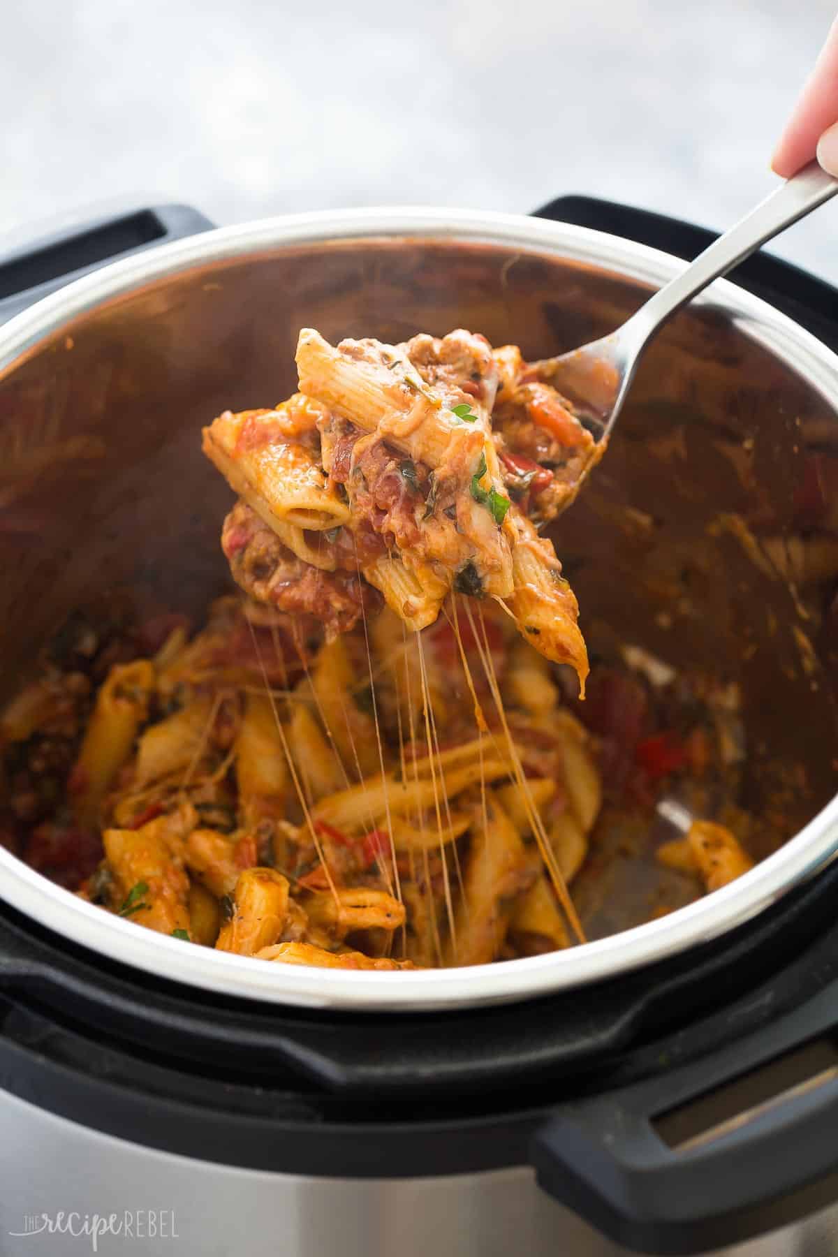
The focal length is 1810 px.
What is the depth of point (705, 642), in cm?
51.2
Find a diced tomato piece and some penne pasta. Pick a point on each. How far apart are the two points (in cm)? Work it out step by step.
Diced tomato piece: pixel (63, 851), depth: about 49.1 cm
Penne pasta: pixel (400, 796), depth: about 47.2 cm
Gap across the image: about 9.3 cm
Depth gap = 49.1 - 47.2 = 1.9 cm
Distance = sqrt(gap across the image^2 + depth gap^2) = sqrt(9.3^2 + 1.9^2) = 9.5 cm
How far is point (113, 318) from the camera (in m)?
0.443
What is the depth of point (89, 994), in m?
0.344
